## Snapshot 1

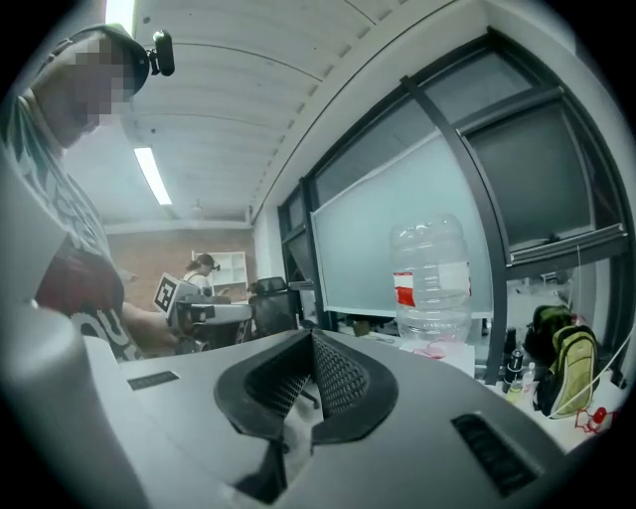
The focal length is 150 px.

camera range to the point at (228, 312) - 0.7 feet.
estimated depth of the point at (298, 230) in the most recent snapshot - 7.1 feet.
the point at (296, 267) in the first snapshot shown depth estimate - 8.4 feet.
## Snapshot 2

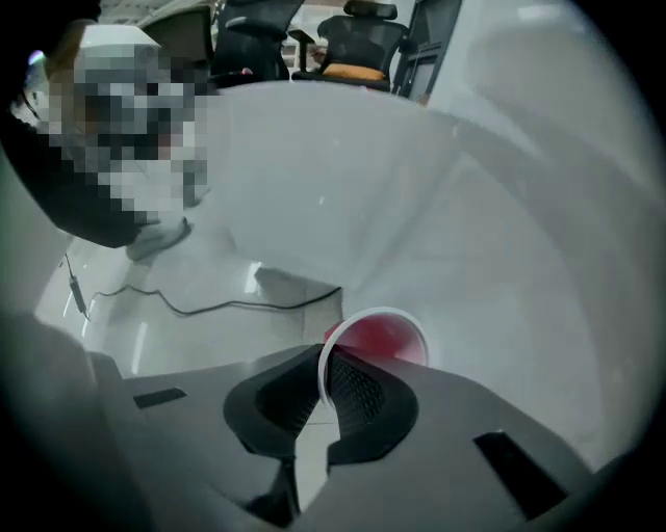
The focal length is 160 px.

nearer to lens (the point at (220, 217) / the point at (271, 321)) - The point at (271, 321).
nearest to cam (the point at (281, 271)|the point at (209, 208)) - The point at (281, 271).
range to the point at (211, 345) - 0.9 feet.
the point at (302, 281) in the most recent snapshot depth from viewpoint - 1.4 feet.
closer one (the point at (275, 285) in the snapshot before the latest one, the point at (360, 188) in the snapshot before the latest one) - The point at (360, 188) in the snapshot before the latest one.
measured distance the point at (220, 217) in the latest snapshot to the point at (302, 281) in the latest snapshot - 1.4 feet.
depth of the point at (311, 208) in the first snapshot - 6.5 feet.
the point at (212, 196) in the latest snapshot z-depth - 1.9 feet.
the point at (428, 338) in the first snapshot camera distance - 1.1 feet.
